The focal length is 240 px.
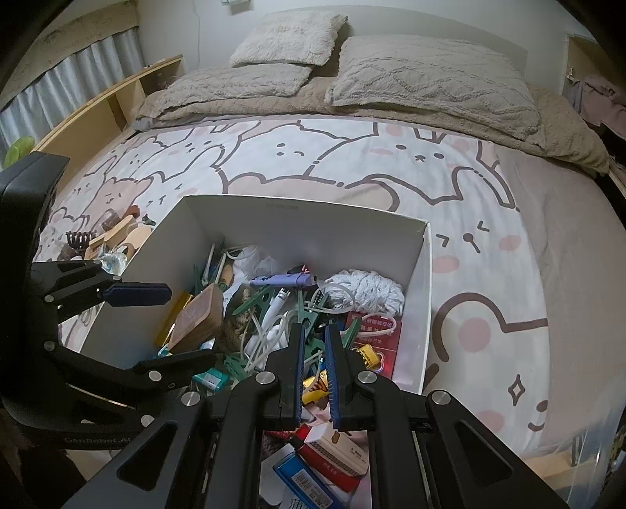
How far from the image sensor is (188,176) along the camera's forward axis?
0.486 metres

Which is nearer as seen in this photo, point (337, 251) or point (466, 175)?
point (337, 251)

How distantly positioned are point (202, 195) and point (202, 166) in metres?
0.344

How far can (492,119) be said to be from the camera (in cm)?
44.6

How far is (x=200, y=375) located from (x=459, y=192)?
1.541 ft

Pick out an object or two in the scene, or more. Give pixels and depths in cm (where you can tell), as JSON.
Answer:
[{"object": "wooden shelf", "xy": [117, 102]}, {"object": "bedspread", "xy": [352, 165], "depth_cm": 43.2}]

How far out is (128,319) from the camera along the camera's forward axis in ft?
0.631

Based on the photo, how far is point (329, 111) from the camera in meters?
0.628

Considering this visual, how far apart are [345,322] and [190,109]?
942 millimetres

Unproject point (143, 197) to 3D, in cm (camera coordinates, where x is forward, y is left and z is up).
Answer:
(48.3, 44.2, 18.5)

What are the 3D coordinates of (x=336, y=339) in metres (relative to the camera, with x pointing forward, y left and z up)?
(0.105, -0.009, -0.031)

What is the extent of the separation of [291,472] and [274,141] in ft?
2.010

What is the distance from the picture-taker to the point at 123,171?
59.7 cm

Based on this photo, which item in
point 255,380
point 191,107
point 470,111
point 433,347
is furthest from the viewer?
point 191,107

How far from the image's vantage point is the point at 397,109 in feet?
1.818

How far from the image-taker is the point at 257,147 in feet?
1.684

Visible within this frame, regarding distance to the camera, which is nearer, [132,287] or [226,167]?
[132,287]

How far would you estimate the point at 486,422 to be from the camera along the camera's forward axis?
0.169 m
